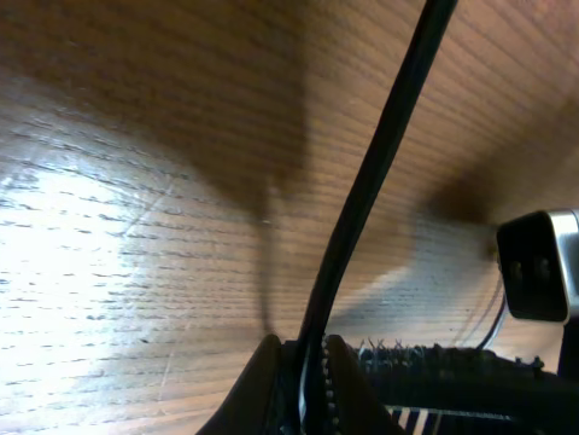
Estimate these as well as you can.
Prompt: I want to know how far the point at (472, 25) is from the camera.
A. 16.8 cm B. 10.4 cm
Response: B.

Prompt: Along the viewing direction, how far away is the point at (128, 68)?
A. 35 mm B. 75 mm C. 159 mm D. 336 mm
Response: B.

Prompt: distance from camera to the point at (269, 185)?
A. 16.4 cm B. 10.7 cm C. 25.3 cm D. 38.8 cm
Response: B.

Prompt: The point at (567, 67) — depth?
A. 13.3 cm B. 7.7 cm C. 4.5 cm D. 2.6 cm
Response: A.

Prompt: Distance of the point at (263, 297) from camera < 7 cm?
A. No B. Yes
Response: A.

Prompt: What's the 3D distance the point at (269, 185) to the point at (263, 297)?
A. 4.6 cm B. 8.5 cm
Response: A.

